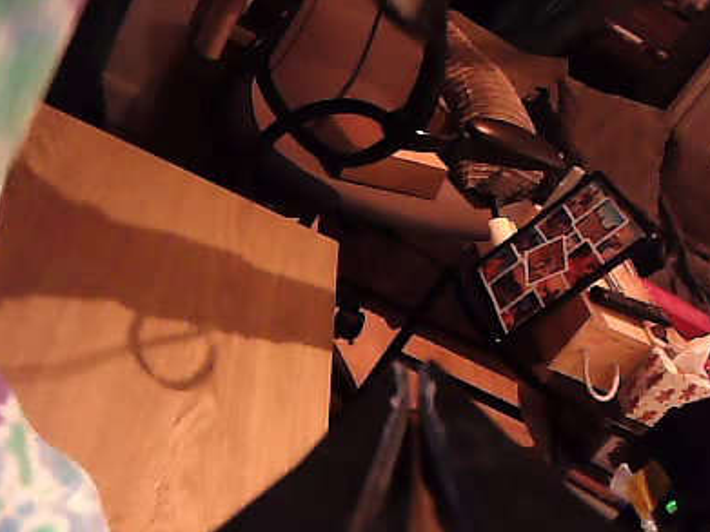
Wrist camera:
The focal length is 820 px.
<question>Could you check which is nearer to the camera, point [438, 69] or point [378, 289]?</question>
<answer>Point [438, 69]</answer>
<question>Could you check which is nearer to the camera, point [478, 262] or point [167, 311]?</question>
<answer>Point [167, 311]</answer>
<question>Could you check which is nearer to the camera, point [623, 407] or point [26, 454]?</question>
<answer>Point [26, 454]</answer>
